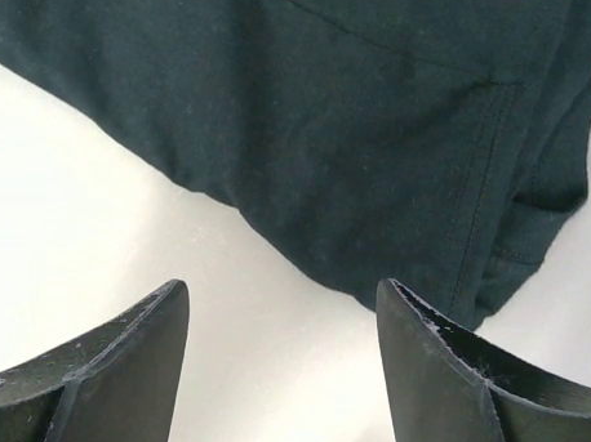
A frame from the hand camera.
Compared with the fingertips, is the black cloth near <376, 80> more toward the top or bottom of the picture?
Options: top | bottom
top
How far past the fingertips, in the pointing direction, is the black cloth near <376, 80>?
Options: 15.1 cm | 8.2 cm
8.2 cm
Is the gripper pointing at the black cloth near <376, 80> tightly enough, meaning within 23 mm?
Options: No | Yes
No
